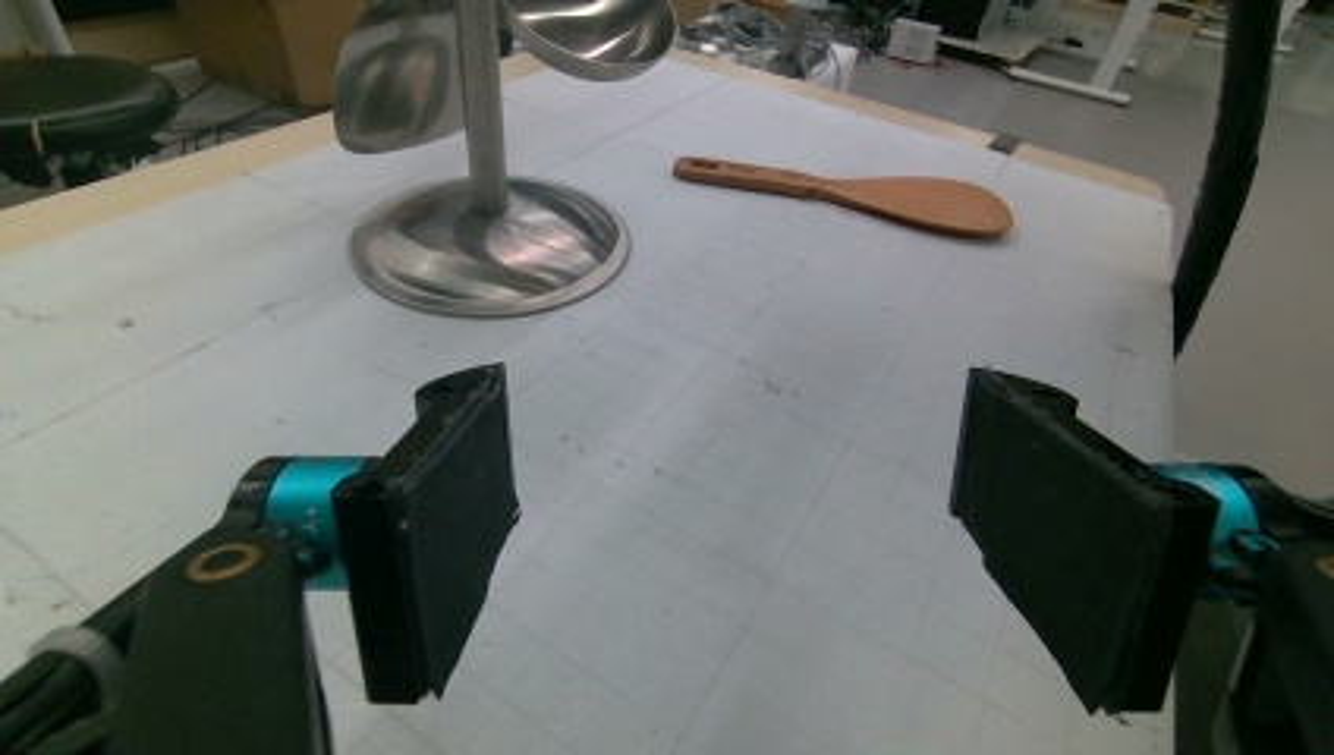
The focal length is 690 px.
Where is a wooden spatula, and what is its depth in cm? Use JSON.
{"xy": [948, 206], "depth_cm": 44.6}
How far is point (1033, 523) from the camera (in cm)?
8.7
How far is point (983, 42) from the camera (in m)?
2.92
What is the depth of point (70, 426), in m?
0.25
